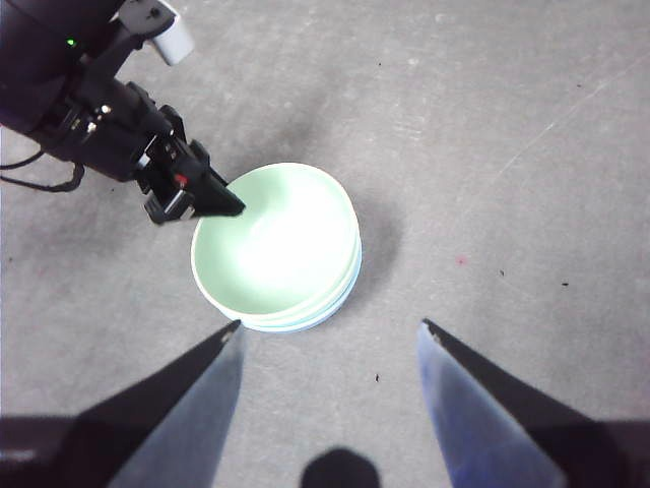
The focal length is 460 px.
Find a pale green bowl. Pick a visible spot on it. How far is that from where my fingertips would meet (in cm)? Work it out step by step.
Where the fingertips would meet: at (332, 331), depth: about 13.4 cm
Pale green bowl: at (269, 261), depth: about 40.7 cm
Ahead = object depth - fingertip depth = 40.7 - 13.4 = 27.3 cm
Right of the fingertips: about -5.6 cm
Down from the fingertips: about -0.9 cm
Total distance = sqrt(ahead^2 + right^2 + down^2) = sqrt(27.3^2 + (-5.6)^2 + (-0.9)^2) = 27.9 cm
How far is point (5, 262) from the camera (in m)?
0.466
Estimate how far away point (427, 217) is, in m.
0.445
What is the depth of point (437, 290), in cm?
41.0
